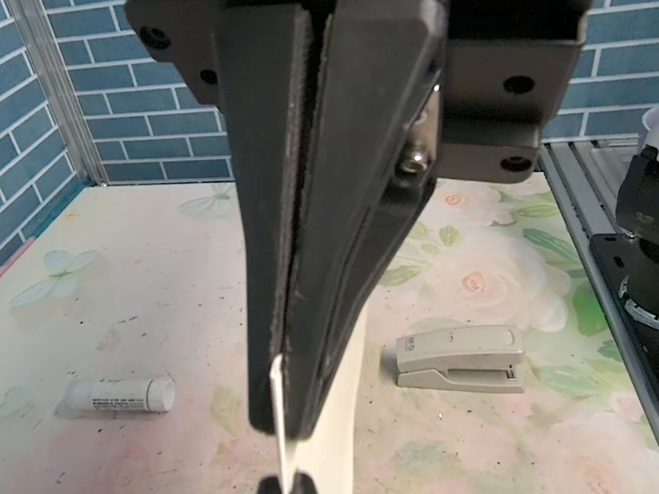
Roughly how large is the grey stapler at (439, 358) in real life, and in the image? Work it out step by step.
True span ≈ 10.1 cm
Opposite edges: (392, 358), (521, 358)
Apparent span = 521 - 392 = 129 px
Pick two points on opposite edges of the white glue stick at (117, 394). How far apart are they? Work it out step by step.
True span ≈ 10.4 cm
Opposite edges: (66, 394), (174, 394)
Apparent span = 174 - 66 = 108 px
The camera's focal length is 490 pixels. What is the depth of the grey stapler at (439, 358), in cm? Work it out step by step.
Distance from the camera = focal length * true span / apparent span = 490 * 10.1 / 129 = 38.4 cm
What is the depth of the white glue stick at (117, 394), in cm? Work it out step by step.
Distance from the camera = focal length * true span / apparent span = 490 * 10.4 / 108 = 47.2 cm
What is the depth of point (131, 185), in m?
0.808
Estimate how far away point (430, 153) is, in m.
0.126
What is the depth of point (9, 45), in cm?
72.0
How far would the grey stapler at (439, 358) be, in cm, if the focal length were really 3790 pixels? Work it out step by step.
Distance from the camera = focal length * true span / apparent span = 3790 * 10.1 / 129 = 296.7 cm
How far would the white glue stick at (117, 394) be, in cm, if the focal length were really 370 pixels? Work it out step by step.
Distance from the camera = focal length * true span / apparent span = 370 * 10.4 / 108 = 35.6 cm
